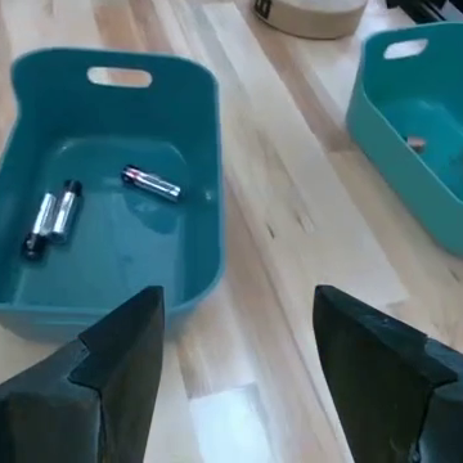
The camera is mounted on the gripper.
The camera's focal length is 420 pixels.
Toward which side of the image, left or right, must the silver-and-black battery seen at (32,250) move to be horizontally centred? Right.
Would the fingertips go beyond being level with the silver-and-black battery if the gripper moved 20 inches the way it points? Yes.
